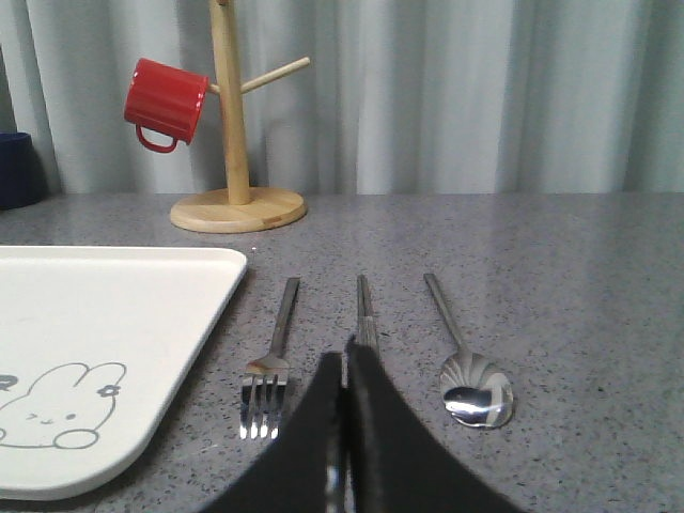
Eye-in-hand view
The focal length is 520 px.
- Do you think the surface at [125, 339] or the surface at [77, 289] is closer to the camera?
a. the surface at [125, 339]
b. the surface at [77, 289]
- a
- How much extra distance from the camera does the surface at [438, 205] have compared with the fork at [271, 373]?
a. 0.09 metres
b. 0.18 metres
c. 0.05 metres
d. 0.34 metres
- d
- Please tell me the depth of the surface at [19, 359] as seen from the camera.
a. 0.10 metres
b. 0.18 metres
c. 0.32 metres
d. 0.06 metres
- c
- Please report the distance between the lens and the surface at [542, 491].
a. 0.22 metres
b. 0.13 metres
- a
